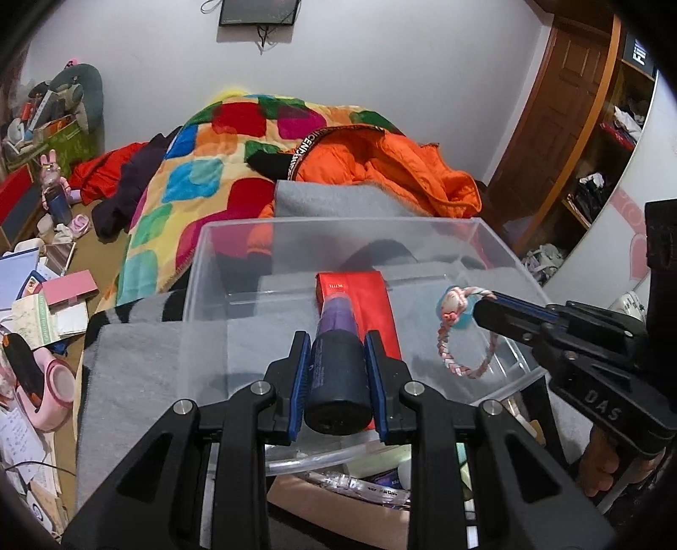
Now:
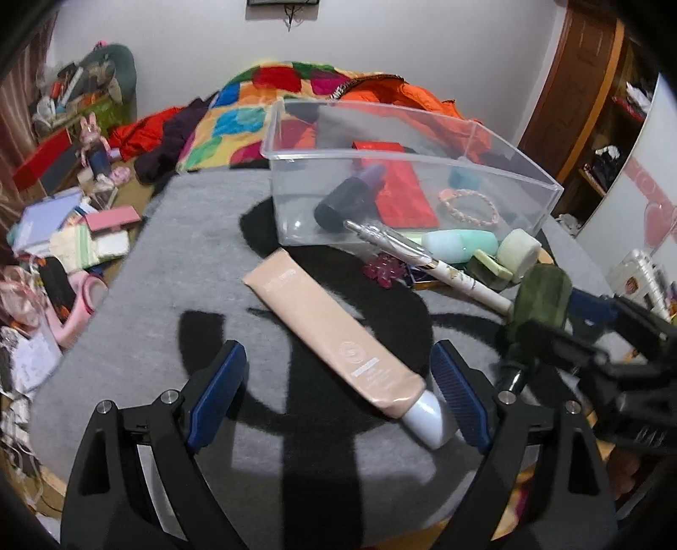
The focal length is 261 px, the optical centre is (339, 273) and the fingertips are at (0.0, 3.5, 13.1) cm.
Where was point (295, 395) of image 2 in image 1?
out of view
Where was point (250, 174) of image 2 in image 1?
[187, 332]
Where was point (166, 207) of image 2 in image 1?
[101, 378]
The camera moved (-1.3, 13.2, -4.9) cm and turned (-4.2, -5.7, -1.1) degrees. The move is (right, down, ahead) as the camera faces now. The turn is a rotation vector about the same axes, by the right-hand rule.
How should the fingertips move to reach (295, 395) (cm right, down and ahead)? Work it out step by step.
Same point in image 1: out of view, so can't triangulate
Depth by eye: about 11.2 cm
Right of the camera: about -2.1 cm
Down from the camera: about 5.7 cm
Offset = (right, down, depth) - fingertips = (-2.1, 5.7, 11.2) - (0.0, 3.5, 13.1) = (-2.1, 2.2, -1.9) cm
Between the fingers? maybe
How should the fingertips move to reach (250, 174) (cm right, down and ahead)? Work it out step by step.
Same point in image 1: (187, 332)
Lens distortion: too large to triangulate
Depth by eye: about 24.4 cm
Right of the camera: about -9.1 cm
Down from the camera: about -10.3 cm
Offset = (right, down, depth) - fingertips = (-9.1, -10.3, 24.4) - (0.0, 3.5, 13.1) = (-9.1, -13.8, 11.3) cm
Between the fingers? no
